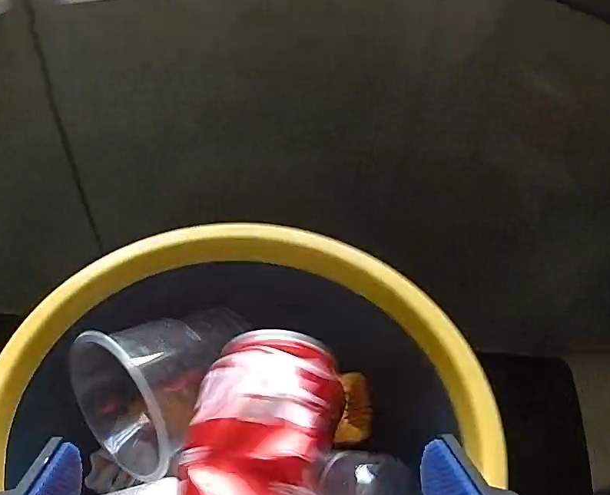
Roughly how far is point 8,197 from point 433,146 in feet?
1.791

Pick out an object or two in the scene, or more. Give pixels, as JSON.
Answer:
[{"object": "blurred red can", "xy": [262, 474]}]

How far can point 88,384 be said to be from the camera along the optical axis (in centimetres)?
21.0

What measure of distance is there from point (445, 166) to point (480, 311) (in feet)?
1.097

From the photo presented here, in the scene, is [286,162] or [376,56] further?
[286,162]

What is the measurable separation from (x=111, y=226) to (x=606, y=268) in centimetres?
74.7

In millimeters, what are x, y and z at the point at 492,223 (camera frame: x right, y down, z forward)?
(248, -38, 593)

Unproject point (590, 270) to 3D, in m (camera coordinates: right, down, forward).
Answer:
(0.457, 0.018, 0.657)

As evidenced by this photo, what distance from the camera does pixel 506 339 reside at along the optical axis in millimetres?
831

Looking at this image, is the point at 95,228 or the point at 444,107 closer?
the point at 444,107

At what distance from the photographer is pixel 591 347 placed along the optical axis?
85.1 centimetres

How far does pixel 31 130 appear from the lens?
1.555ft

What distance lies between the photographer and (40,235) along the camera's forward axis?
0.620m

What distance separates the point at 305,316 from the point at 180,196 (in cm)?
37.9

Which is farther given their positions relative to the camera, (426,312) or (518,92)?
(518,92)

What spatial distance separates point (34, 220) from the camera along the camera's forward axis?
59.7 centimetres

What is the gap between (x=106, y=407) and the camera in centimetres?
21.1

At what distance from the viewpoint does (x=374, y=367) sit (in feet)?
0.727
